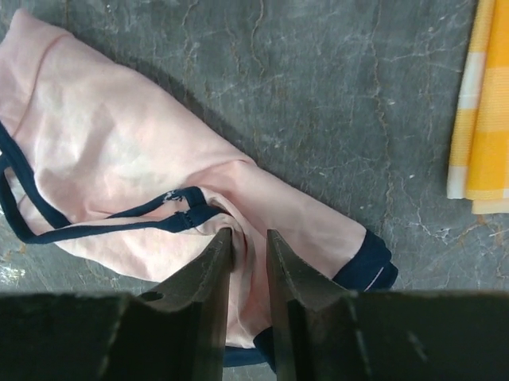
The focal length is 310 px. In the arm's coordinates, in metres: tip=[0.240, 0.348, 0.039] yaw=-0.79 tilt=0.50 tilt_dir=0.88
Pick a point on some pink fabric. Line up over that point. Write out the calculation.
Pink fabric: at (106, 140)
Going straight down, the gripper lands at: (249, 234)
Gap right in the image ~ -0.069 m
Gap up in the image ~ 0.042 m
Image right, in the arm's axes = (cos(yaw), sin(yaw)) = (cos(-0.79), sin(-0.79)) = (0.704, -0.710)
Image up, in the arm's axes = (-sin(yaw), cos(yaw)) = (0.710, 0.704)
Move = gap right * image right + gap up * image up = -0.069 * (0.704, -0.710) + 0.042 * (0.710, 0.704) = (-0.019, 0.079) m
New position = tip + move = (0.240, 0.348) + (-0.019, 0.079) = (0.221, 0.427) m
Distance to move = sqrt((-0.019)**2 + 0.079**2) = 0.081 m
Already lined up (within 0.02 m)? 0.081 >= 0.02, so no
